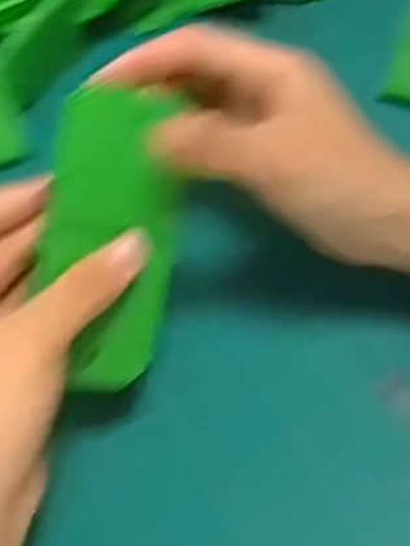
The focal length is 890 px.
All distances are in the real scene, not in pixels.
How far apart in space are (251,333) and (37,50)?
17.5cm

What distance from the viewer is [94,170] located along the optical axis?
0.330 m

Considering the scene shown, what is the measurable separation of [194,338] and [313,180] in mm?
92

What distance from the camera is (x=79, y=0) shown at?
43.1 cm

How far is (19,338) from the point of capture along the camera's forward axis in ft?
1.000

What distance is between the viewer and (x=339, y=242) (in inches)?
13.80

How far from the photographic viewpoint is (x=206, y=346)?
375mm

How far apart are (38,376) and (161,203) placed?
0.263 ft

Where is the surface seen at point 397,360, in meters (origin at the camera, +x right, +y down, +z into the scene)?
(0.079, 0.036, 0.361)

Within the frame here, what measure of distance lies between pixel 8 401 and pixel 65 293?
42 mm

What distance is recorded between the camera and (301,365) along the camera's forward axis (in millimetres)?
364

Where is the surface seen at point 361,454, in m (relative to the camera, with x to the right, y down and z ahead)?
(0.063, 0.072, 0.356)

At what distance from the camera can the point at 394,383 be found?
0.358m

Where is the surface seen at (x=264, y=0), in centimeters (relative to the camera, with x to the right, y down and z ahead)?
(3.1, -14.4, 45.9)

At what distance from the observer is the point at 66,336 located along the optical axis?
0.311 metres

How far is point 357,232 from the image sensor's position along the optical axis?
0.342m

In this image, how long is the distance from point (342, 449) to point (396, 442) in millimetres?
22
